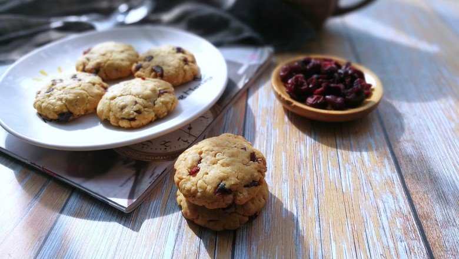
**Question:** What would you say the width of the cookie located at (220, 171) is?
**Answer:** The width of the cookie located at (220, 171) is 2.3 in.

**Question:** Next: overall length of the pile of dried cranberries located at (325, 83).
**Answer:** Based on the photo, the length of the pile of dried cranberries located at (325, 83) is estimated at 3.0 in.

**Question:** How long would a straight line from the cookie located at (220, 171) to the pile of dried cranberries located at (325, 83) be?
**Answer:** Measured point to point, the cookie located at (220, 171) and the pile of dried cranberries located at (325, 83) are 5.3 in apart.

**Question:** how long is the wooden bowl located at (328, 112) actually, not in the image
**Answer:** From one end to the other, the wooden bowl located at (328, 112) is roughly 3.4 in.

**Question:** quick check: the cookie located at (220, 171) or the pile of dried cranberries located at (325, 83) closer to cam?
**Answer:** Of the cookie located at (220, 171) and the pile of dried cranberries located at (325, 83), the lower depth value goes to the cookie.

